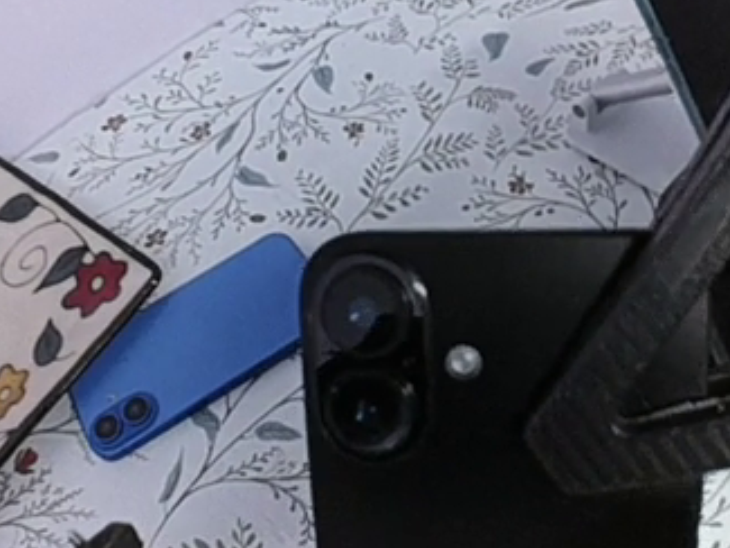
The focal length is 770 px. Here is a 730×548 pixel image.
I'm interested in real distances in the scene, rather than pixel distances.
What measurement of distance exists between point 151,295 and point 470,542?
32.0 centimetres

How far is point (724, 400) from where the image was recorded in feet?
0.373

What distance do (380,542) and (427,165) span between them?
325 millimetres

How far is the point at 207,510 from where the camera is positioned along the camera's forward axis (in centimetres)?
33.8

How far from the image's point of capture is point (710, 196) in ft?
0.324

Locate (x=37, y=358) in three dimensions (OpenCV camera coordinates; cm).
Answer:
(-18.1, 4.9, 39.7)

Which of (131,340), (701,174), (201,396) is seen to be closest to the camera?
(701,174)

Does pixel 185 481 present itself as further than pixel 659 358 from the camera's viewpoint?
Yes

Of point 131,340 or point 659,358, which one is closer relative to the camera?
point 659,358

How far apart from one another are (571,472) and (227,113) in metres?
0.428

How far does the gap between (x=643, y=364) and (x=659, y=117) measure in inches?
13.61

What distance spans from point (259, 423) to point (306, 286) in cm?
24.1

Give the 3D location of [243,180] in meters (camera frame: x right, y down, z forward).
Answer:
(-0.074, -0.055, 0.460)

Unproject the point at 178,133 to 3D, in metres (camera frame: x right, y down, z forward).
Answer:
(-0.127, -0.092, 0.501)

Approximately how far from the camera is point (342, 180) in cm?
44.4

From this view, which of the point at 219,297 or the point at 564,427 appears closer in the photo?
the point at 564,427

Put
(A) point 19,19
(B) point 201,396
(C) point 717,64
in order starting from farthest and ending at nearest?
(A) point 19,19, (B) point 201,396, (C) point 717,64

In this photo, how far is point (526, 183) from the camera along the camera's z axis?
0.417m

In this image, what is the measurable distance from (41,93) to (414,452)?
1.567 feet

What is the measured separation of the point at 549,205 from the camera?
40.5 cm

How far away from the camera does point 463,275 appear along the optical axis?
12.7cm

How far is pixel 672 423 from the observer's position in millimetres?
113

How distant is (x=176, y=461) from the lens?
1.170ft
